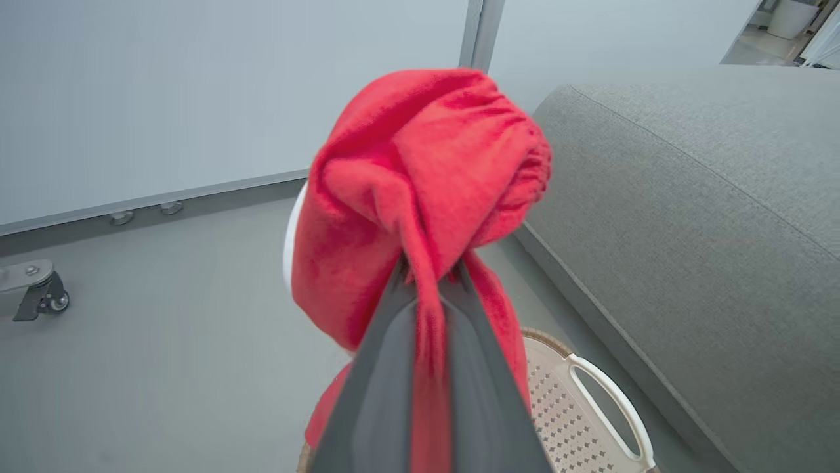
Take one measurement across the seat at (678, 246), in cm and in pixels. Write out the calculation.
Physical size ≈ 47.9 cm
Edge pixels: (678, 71), (678, 431)
Apparent size = 431 - 71 = 360 px
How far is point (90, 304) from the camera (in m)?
0.483
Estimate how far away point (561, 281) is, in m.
0.511
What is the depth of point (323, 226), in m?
0.096
